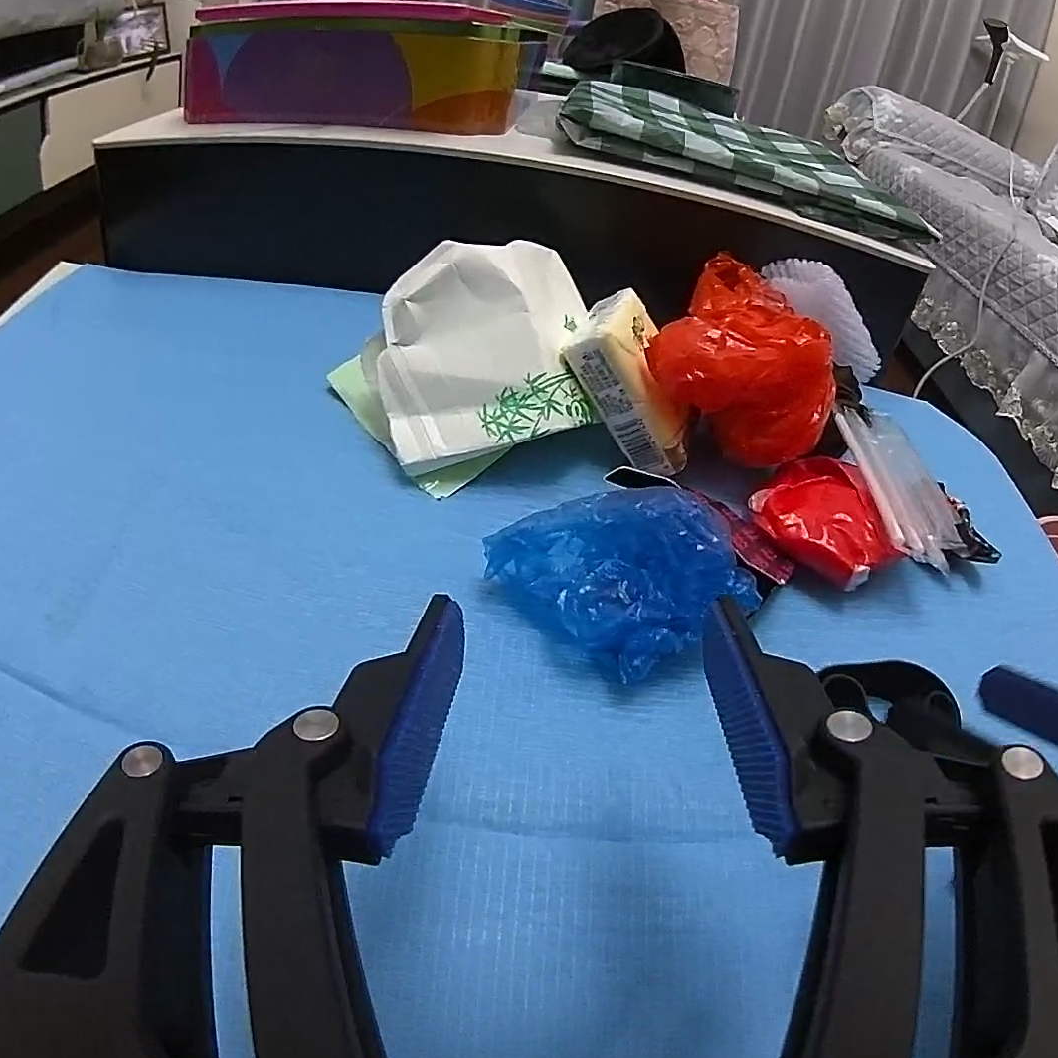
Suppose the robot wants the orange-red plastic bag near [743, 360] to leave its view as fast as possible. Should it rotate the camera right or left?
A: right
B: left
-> B
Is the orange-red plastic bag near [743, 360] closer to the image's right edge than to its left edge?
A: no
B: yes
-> B
